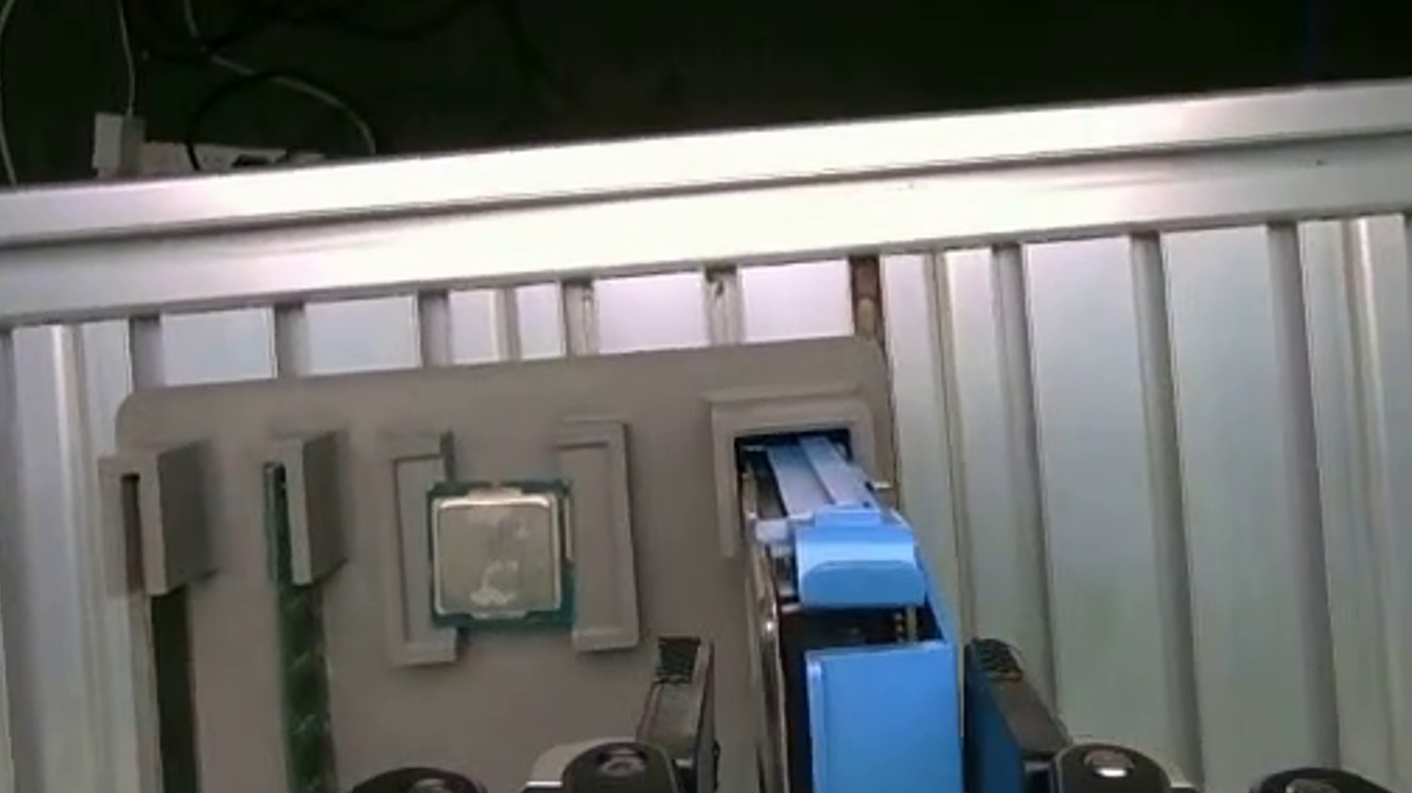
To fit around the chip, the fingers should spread 3.6 centimetres.
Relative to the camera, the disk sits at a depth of 14.5 centimetres.
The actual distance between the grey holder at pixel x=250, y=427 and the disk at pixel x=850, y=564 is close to 21.0 centimetres.
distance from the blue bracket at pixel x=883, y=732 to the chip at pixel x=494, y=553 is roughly 16.1 centimetres
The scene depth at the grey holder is 29.2 centimetres.
